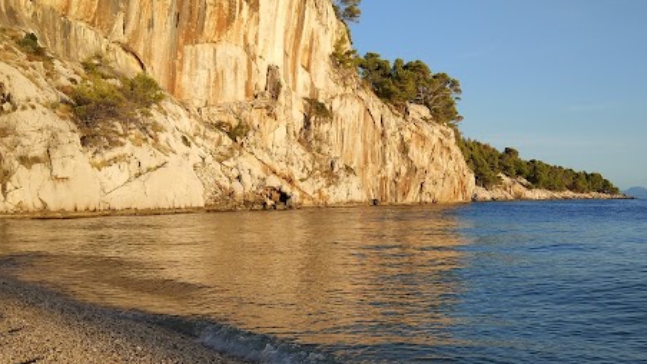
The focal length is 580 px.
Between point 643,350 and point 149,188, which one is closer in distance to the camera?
point 643,350

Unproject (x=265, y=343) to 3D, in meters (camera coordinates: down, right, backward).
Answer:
(2.83, -1.01, -10.11)

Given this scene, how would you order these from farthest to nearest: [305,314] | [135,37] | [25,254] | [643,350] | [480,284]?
[135,37], [25,254], [480,284], [305,314], [643,350]

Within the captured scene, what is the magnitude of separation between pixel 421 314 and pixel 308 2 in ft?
231

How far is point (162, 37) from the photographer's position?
60.7m

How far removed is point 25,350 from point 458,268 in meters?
15.5

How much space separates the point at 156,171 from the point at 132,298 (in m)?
37.1

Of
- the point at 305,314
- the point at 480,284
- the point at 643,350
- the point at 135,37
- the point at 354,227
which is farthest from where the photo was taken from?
the point at 135,37

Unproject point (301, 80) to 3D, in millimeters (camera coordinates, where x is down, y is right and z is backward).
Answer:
(-13570, -2940, -78911)

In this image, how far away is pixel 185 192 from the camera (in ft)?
171

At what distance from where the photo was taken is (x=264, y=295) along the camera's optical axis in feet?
48.1

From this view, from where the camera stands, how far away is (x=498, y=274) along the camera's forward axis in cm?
1920

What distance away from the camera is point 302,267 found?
20.1 meters

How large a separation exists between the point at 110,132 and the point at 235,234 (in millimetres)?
20022

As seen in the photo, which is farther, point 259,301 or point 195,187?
point 195,187

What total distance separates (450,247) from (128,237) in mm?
15927

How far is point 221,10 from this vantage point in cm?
6449

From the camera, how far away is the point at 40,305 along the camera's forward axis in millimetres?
11721

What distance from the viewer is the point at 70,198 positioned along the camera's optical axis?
43.4m

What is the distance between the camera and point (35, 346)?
26.8 ft

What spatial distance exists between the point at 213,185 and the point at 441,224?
22.8m

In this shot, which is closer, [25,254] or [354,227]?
[25,254]

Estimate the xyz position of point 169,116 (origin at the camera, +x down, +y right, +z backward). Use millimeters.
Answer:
(-6063, -14369, -55289)
